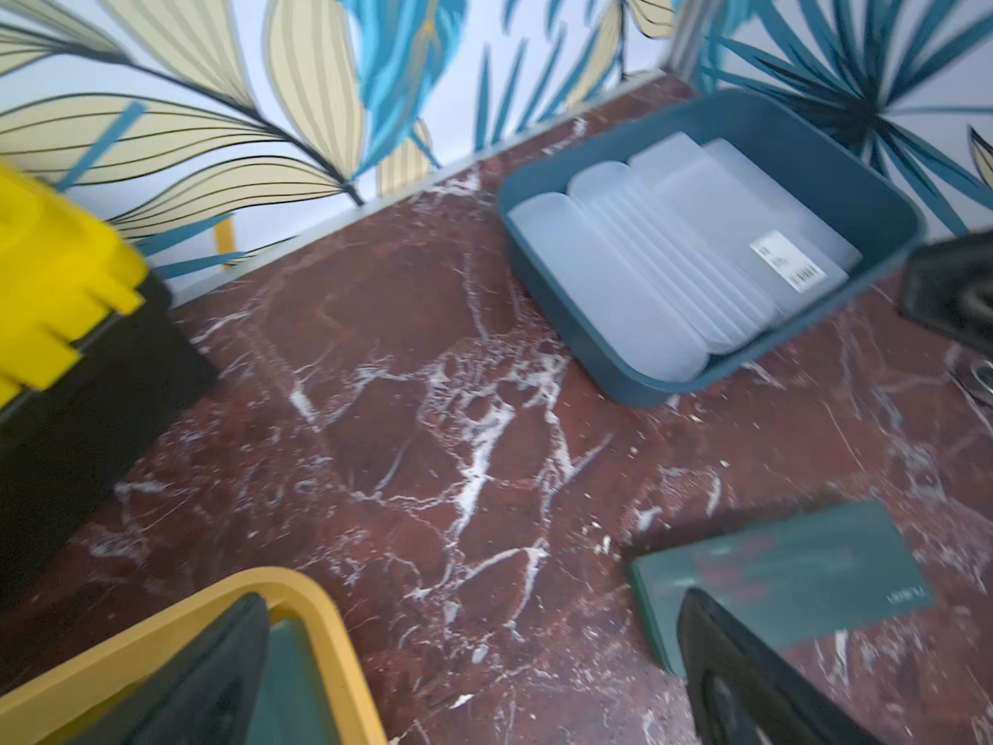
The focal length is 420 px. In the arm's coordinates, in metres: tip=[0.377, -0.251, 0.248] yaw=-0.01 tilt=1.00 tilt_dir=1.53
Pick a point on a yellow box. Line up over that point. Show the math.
Yellow box: at (2, 270)
Going straight down, the gripper lands at: (459, 623)
Offset right in the image ~ -0.234 m
Offset up in the image ~ 0.146 m
Image right, in the arm's axes = (cos(yaw), sin(yaw)) = (cos(-0.01), sin(-0.01)) = (1.000, -0.010)
Image up, in the arm's axes = (-sin(yaw), cos(yaw)) = (0.010, 1.000)
Move = offset right * image right + offset up * image up = -0.234 * (1.000, -0.010) + 0.146 * (0.010, 1.000) = (-0.233, 0.148) m
New position = tip + move = (0.377, -0.251) + (-0.233, 0.148) = (0.144, -0.103) m
Length of the move = sqrt((-0.233)**2 + 0.148**2) = 0.276 m
Already lined up (within 0.02 m)? 0.276 >= 0.02, so no
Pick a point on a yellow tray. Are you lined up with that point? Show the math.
Yellow tray: at (77, 691)
Going straight down, the gripper lands at: (459, 623)
Offset right in the image ~ -0.216 m
Offset up in the image ~ -0.030 m
Image right, in the arm's axes = (cos(yaw), sin(yaw)) = (cos(-0.01), sin(-0.01)) = (1.000, -0.010)
Image up, in the arm's axes = (-sin(yaw), cos(yaw)) = (0.010, 1.000)
Move = offset right * image right + offset up * image up = -0.216 * (1.000, -0.010) + (-0.030) * (0.010, 1.000) = (-0.216, -0.028) m
New position = tip + move = (0.377, -0.251) + (-0.216, -0.028) = (0.161, -0.279) m
Length of the move = sqrt((-0.216)**2 + (-0.028)**2) = 0.218 m
Lined up (within 0.02 m)? 0.218 >= 0.02, so no
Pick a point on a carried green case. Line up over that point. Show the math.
Carried green case: at (813, 575)
Going straight down, the gripper lands at: (459, 623)
Offset right in the image ~ 0.250 m
Offset up in the image ~ 0.025 m
Image right, in the arm's axes = (cos(yaw), sin(yaw)) = (cos(-0.01), sin(-0.01)) = (1.000, -0.010)
Image up, in the arm's axes = (-sin(yaw), cos(yaw)) = (0.010, 1.000)
Move = offset right * image right + offset up * image up = 0.250 * (1.000, -0.010) + 0.025 * (0.010, 1.000) = (0.250, 0.023) m
New position = tip + move = (0.377, -0.251) + (0.250, 0.023) = (0.627, -0.228) m
Length of the move = sqrt(0.250**2 + 0.023**2) = 0.251 m
Already lined up (within 0.02 m)? 0.251 >= 0.02, so no
